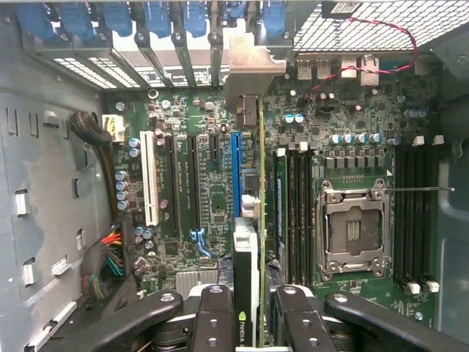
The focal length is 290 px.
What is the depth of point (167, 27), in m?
0.15
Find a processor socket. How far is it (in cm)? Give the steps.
Location: (352, 224)
Opposite edges: (351, 190), (354, 271)
Size in pixels = √((354 − 351)² + (271 − 190)²) = 81 px
Real size ≈ 8.2 cm
Distance = focal length × real size / size in pixels = 290 × 8.2 / 81 = 29.4 cm
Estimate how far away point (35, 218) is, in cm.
16.2
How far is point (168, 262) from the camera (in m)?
0.28
